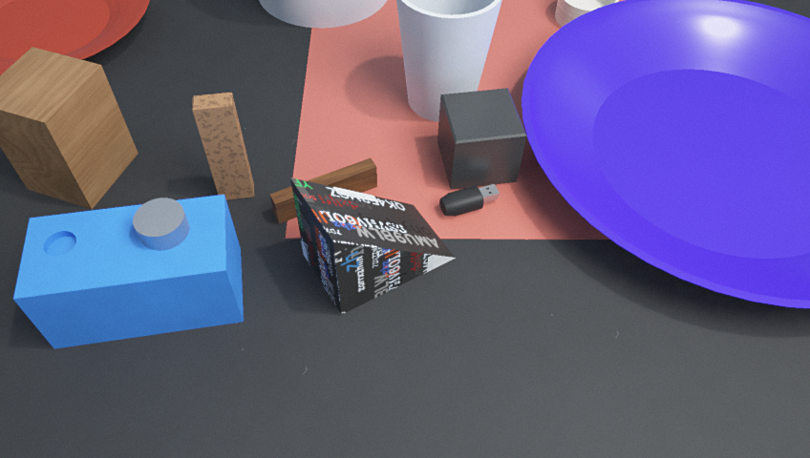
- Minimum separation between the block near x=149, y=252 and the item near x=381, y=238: 3.7 centimetres
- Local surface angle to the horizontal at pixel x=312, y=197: 42°
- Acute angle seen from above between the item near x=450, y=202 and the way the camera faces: 68°
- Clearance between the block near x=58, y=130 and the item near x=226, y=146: 6.6 centimetres
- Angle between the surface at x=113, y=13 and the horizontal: 25°
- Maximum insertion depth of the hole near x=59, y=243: 0.5 centimetres
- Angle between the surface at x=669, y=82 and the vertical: 90°
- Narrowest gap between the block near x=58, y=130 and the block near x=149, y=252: 4.6 centimetres
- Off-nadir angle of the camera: 38°
